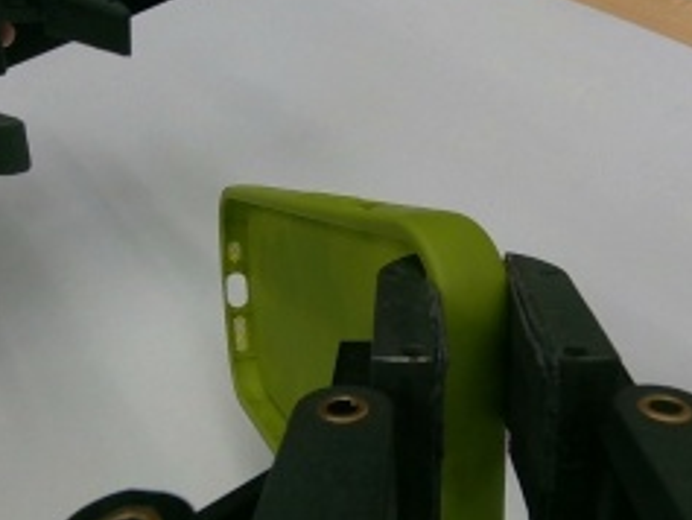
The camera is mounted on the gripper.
Ranking the surface at (541, 200) and the surface at (270, 264) by distance from the camera, which comes out farther?
Answer: surface at (541, 200)
I need the depth offset of the surface at (369, 42) relative to the surface at (348, 235), please. In millimeters, please.
Answer: 328
If I drew a straight line from the surface at (459, 103) to the surface at (369, 42), how long would it be? In millimeters, please.
Answer: 107
So how far away from us is the surface at (97, 243) in this picture? In millimeters, please.
Answer: 378
Between the surface at (348, 235) and the surface at (97, 243), how far is it? In millimeters, please.
Answer: 270
